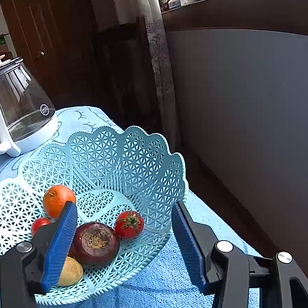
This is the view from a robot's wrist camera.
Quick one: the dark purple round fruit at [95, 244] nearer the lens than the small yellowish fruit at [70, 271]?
No.

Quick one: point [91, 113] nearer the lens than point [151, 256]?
No.

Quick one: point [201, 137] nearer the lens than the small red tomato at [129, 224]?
No.

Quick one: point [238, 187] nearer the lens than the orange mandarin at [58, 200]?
No.

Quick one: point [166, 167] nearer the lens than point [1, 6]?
Yes.

